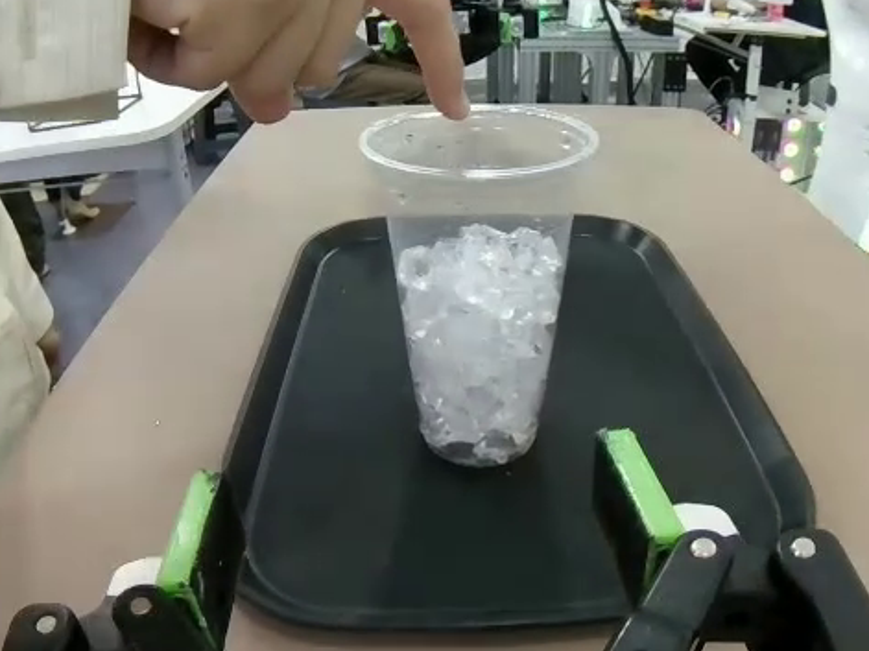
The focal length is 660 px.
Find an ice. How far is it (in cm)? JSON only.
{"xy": [480, 290], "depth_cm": 24.7}
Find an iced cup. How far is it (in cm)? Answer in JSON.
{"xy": [480, 185], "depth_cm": 22.9}
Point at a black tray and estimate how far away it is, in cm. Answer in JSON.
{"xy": [373, 535], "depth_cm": 26.6}
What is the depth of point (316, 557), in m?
0.26
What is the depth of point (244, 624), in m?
0.23
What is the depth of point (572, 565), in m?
0.25
